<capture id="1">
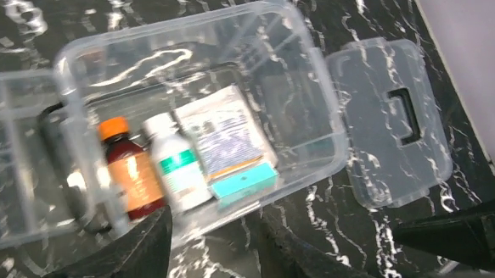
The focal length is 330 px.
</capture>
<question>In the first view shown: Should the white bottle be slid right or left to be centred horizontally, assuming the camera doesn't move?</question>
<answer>right</answer>
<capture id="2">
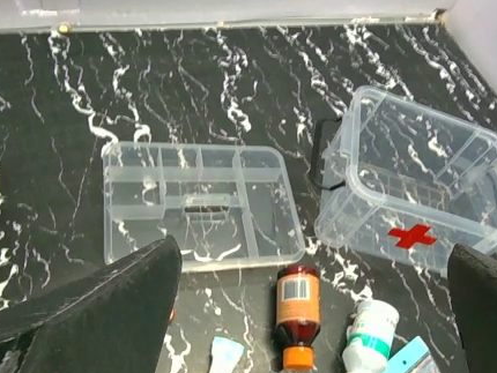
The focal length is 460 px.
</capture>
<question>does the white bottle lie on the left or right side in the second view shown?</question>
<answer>right</answer>
